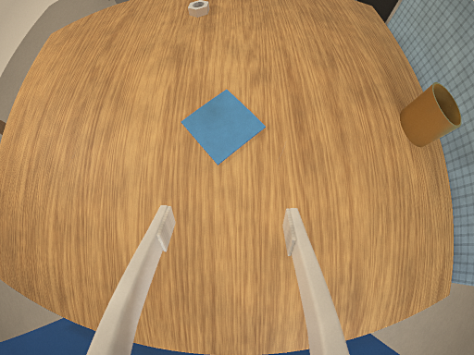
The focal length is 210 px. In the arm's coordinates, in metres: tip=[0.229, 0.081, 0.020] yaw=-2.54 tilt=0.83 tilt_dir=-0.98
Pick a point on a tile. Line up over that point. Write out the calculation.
Tile: pixel (222, 126)
Spot straight below the gripper: (231, 219)
Offset right in the picture: about -0.014 m
Offset up in the picture: about 0.115 m
Picture right, in the arm's axes = (cos(yaw), sin(yaw)) = (cos(-2.54), sin(-2.54)) = (-0.824, -0.566)
Picture up, in the arm's axes = (-sin(yaw), cos(yaw)) = (0.566, -0.824)
Move = offset right * picture right + offset up * picture up = -0.014 * (-0.824, -0.566) + 0.115 * (0.566, -0.824) = (0.077, -0.087) m
Target = tip + move = (0.229, 0.081) + (0.077, -0.087) = (0.306, -0.006) m
Length of the move = sqrt(0.077^2 + (-0.087)^2) = 0.116 m
Lined up to begin with (within 0.02 m)? 0.116 >= 0.02, so no
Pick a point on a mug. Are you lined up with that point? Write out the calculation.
Mug: pixel (429, 116)
Spot straight below the gripper: (231, 219)
Offset right in the picture: about 0.283 m
Offset up in the picture: about 0.130 m
Picture right, in the arm's axes = (cos(yaw), sin(yaw)) = (cos(-2.54), sin(-2.54)) = (-0.824, -0.566)
Picture up, in the arm's axes = (-sin(yaw), cos(yaw)) = (0.566, -0.824)
Move = offset right * picture right + offset up * picture up = 0.283 * (-0.824, -0.566) + 0.130 * (0.566, -0.824) = (-0.160, -0.267) m
Target = tip + move = (0.229, 0.081) + (-0.160, -0.267) = (0.069, -0.186) m
Length of the move = sqrt((-0.160)^2 + (-0.267)^2) = 0.311 m
Lined up (within 0.02 m)? 0.311 >= 0.02, so no
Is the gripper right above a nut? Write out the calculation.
Nut: pixel (198, 11)
Spot straight below the gripper: (231, 219)
Offset right in the picture: about -0.075 m
Offset up in the picture: about 0.378 m
Picture right, in the arm's axes = (cos(yaw), sin(yaw)) = (cos(-2.54), sin(-2.54)) = (-0.824, -0.566)
Picture up, in the arm's axes = (-sin(yaw), cos(yaw)) = (0.566, -0.824)
Move = offset right * picture right + offset up * picture up = -0.075 * (-0.824, -0.566) + 0.378 * (0.566, -0.824) = (0.276, -0.269) m
Target = tip + move = (0.229, 0.081) + (0.276, -0.269) = (0.505, -0.188) m
Length of the move = sqrt(0.276^2 + (-0.269)^2) = 0.385 m
Lined up (within 0.02 m)? 0.385 >= 0.02, so no
